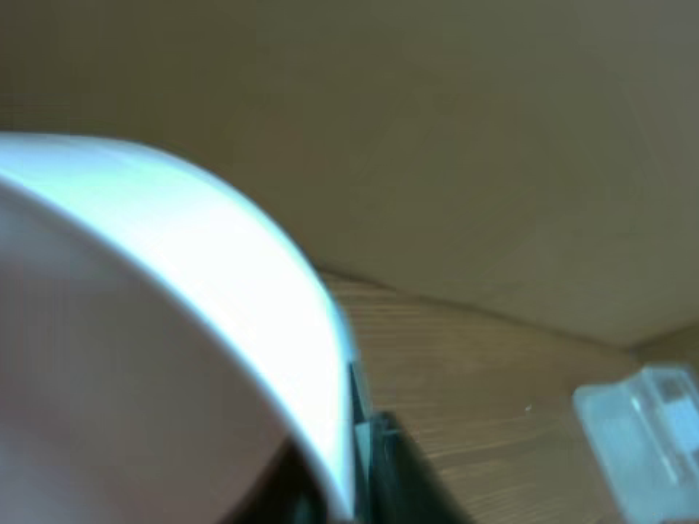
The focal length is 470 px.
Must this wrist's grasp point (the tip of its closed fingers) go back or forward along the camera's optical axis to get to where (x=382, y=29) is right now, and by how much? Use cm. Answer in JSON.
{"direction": "forward", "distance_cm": 11.4}

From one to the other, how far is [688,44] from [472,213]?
16.5 cm

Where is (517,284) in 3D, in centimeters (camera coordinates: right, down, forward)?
(18.8, 2.5, 52.8)

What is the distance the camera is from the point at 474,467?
427mm

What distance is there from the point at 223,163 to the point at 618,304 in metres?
0.65

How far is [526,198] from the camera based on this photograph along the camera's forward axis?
1.177 ft

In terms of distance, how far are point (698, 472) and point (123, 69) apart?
70.9 centimetres

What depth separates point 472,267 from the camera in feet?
1.51

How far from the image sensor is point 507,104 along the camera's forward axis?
0.26 meters

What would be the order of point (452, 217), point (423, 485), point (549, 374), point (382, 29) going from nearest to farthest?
point (423, 485)
point (382, 29)
point (452, 217)
point (549, 374)

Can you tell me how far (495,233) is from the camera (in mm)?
403

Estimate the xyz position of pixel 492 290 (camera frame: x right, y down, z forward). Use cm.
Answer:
(16.2, 3.2, 53.3)

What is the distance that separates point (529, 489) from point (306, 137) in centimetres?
41.9

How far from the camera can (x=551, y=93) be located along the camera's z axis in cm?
26.1

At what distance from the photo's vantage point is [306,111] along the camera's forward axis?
0.24m

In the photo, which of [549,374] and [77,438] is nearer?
[77,438]

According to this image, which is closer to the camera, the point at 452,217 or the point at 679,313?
the point at 452,217

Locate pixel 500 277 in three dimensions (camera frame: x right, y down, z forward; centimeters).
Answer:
(15.9, 1.6, 49.9)

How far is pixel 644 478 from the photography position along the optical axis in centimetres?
60.0

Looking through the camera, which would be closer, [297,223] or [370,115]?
[370,115]

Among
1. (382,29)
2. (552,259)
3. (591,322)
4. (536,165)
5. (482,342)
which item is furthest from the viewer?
(591,322)

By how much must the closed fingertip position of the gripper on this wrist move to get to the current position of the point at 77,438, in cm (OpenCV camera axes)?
(-7.3, 1.4, 3.3)

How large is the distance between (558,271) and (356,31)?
39.7 cm

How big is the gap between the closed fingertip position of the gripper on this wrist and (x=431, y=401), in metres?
0.36

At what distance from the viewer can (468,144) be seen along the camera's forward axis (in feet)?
0.95

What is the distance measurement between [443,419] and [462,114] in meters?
0.28

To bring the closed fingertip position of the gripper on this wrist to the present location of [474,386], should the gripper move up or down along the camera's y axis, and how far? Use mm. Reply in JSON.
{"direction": "down", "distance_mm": 97}
